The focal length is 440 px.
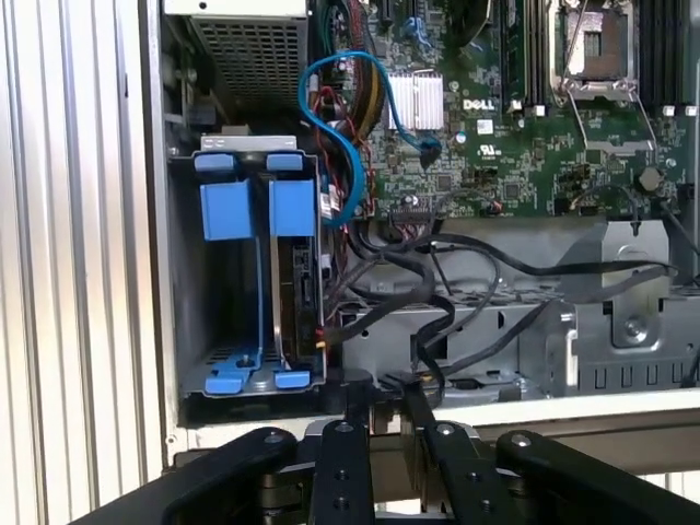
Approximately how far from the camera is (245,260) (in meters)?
0.351

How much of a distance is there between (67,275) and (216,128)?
0.211 metres

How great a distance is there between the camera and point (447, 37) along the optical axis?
0.349 meters

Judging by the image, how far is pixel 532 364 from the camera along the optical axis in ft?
0.872

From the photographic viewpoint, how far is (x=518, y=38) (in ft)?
1.099

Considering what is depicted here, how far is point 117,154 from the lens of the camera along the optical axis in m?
0.346

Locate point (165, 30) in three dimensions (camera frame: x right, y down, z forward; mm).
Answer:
(-84, -109, 195)

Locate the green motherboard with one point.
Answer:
(514, 143)

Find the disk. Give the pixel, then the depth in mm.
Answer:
(298,287), 210 mm

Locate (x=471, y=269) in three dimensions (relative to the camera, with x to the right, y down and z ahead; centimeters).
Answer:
(10.6, 0.1, 37.3)

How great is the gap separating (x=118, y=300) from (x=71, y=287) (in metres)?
0.038

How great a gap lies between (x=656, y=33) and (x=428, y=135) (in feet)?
0.720

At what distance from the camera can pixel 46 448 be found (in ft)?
1.137

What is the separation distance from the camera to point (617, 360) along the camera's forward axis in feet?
0.953

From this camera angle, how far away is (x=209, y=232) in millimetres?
201

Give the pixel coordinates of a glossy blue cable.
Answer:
(360, 181)

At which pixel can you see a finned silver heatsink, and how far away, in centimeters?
[415,101], 34.4 centimeters

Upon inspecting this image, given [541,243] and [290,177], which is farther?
[541,243]

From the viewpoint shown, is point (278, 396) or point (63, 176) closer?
point (278, 396)

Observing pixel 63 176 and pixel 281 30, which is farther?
pixel 63 176

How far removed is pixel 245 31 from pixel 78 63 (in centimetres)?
21.9
